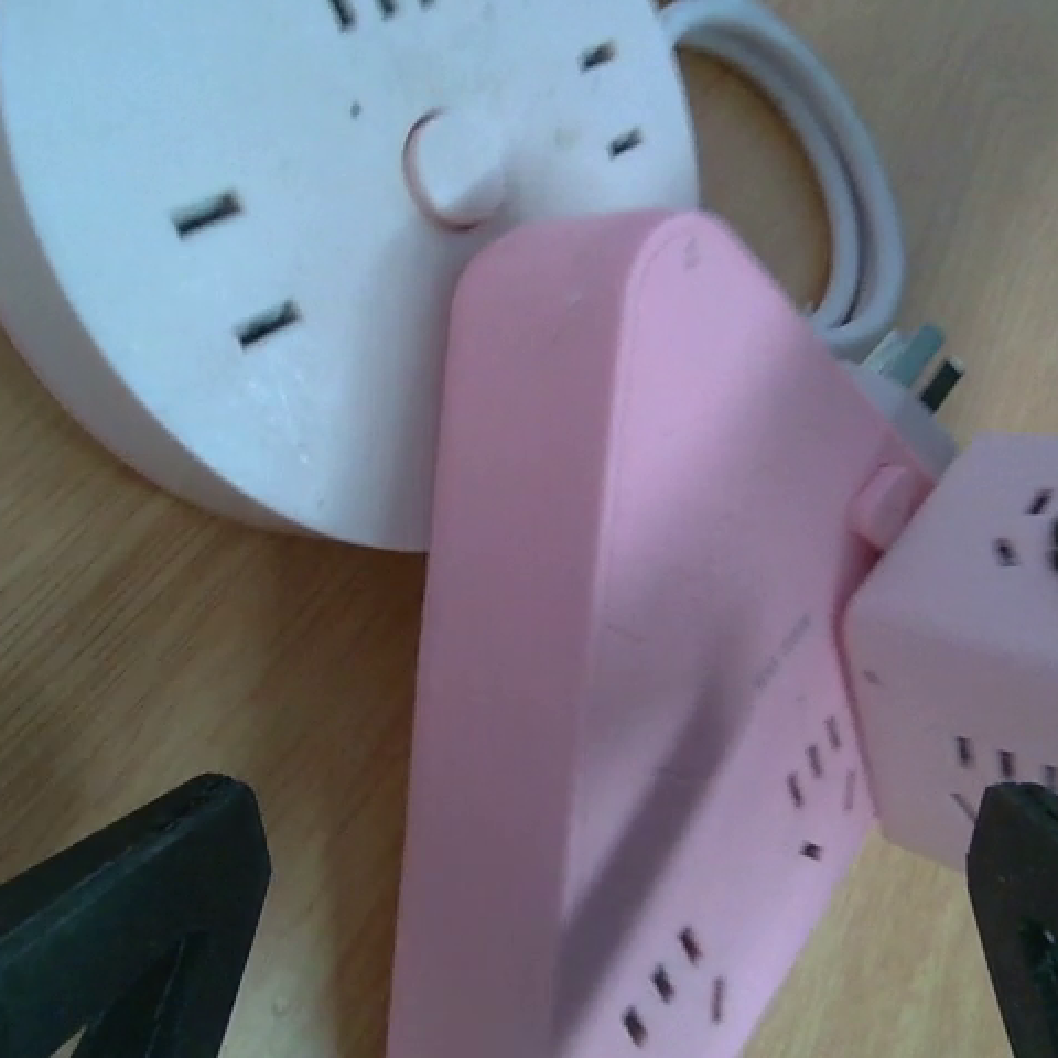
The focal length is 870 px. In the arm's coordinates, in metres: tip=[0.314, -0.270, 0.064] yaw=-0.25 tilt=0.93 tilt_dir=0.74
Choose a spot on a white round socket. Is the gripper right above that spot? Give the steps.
White round socket: pixel (225, 203)
Going straight down, the gripper lands at: (593, 825)
Gap right in the image ~ -0.047 m
Gap up in the image ~ 0.064 m
Image right, in the arm's axes = (cos(yaw), sin(yaw)) = (cos(-0.25), sin(-0.25)) = (0.969, -0.247)
Image up, in the arm's axes = (-sin(yaw), cos(yaw)) = (0.247, 0.969)
Move = gap right * image right + gap up * image up = -0.047 * (0.969, -0.247) + 0.064 * (0.247, 0.969) = (-0.030, 0.074) m
New position = tip + move = (0.314, -0.270) + (-0.030, 0.074) = (0.284, -0.196) m
Length of the move = sqrt((-0.030)**2 + 0.074**2) = 0.080 m
Lined up (within 0.02 m)? 0.080 >= 0.02, so no
